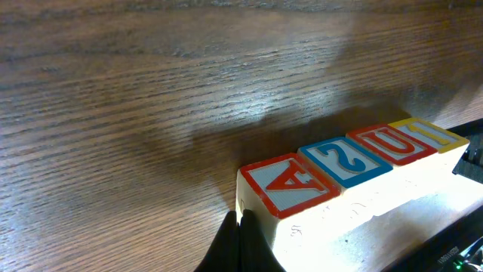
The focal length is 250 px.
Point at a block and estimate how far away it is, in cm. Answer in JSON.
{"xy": [284, 191], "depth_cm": 8.9}
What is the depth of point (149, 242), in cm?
10.0
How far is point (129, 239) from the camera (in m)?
0.095
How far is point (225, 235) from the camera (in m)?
0.073
